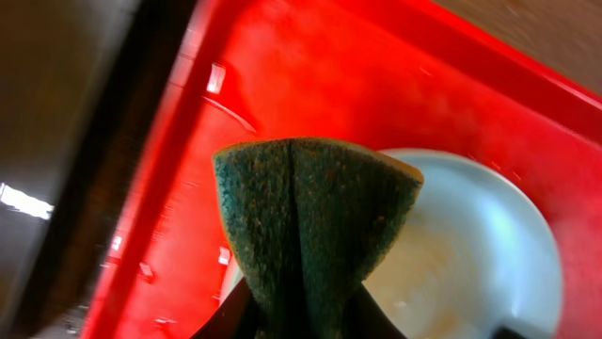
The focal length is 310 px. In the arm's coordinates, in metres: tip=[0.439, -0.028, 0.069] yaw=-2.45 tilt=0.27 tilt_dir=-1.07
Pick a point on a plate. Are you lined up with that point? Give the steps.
Plate: at (470, 254)
Going straight down, the gripper lands at: (293, 204)
Gap right in the image ~ 0.106 m
Gap up in the image ~ -0.032 m
Image right, in the arm's axes = (cos(yaw), sin(yaw)) = (cos(-2.45), sin(-2.45)) = (-0.770, -0.638)
Image up, in the arm's axes = (-sin(yaw), cos(yaw)) = (0.638, -0.770)
Move = gap right * image right + gap up * image up = 0.106 * (-0.770, -0.638) + (-0.032) * (0.638, -0.770) = (-0.102, -0.043) m
New position = tip + move = (0.439, -0.028) + (-0.102, -0.043) = (0.337, -0.071) m
Distance to move = sqrt((-0.102)**2 + (-0.043)**2) = 0.111 m
Lined up (within 0.02 m)? 0.111 >= 0.02, so no
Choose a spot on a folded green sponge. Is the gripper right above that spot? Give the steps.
Folded green sponge: at (314, 217)
Going straight down, the gripper lands at: (293, 204)
Gap right in the image ~ 0.002 m
Gap up in the image ~ 0.029 m (measured parallel to the ground, though from here the point appears below the landing spot)
Image right, in the arm's axes = (cos(yaw), sin(yaw)) = (cos(-2.45), sin(-2.45)) = (-0.770, -0.638)
Image up, in the arm's axes = (-sin(yaw), cos(yaw)) = (0.638, -0.770)
Move = gap right * image right + gap up * image up = 0.002 * (-0.770, -0.638) + 0.029 * (0.638, -0.770) = (0.017, -0.024) m
New position = tip + move = (0.439, -0.028) + (0.017, -0.024) = (0.456, -0.052) m
Distance to move = sqrt(0.017**2 + (-0.024)**2) = 0.029 m
Lined up (within 0.02 m)? 0.029 >= 0.02, so no
